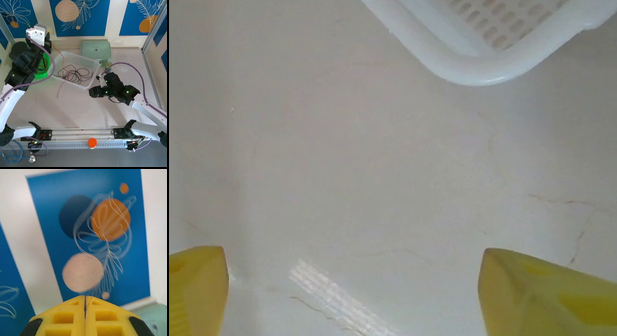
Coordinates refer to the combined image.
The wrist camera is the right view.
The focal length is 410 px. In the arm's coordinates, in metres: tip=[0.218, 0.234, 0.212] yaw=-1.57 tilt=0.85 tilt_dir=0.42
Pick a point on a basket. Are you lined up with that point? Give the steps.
Basket: pixel (476, 61)
Spot straight below the gripper: (481, 251)
Error right in the picture ≈ 0.020 m
Error up in the picture ≈ 0.086 m
Picture right, in the arm's axes = (cos(yaw), sin(yaw)) = (cos(-1.57), sin(-1.57)) = (0.001, -1.000)
Picture up, in the arm's axes = (-sin(yaw), cos(yaw)) = (1.000, 0.001)
Move = error right × picture right + error up × picture up = 0.020 × (0.001, -1.000) + 0.086 × (1.000, 0.001) = (0.086, -0.020) m
Target = tip + move = (0.218, 0.234) + (0.086, -0.020) = (0.304, 0.214) m
Length of the move = √(0.086² + (-0.020)²) = 0.088 m
Lined up (within 0.02 m)? 0.088 ≥ 0.02, so no
